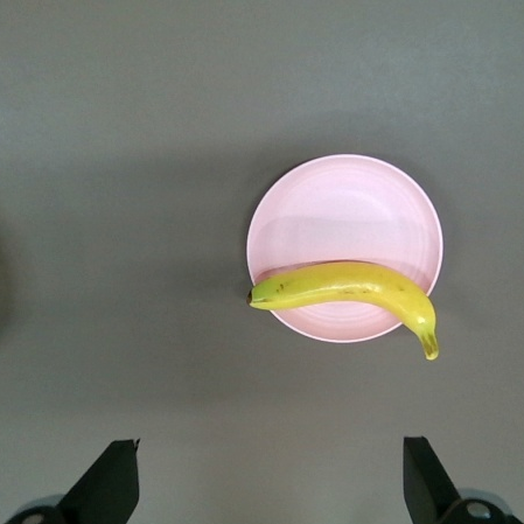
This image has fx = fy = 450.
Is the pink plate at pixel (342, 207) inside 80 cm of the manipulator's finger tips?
yes

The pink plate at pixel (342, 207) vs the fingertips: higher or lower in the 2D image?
higher

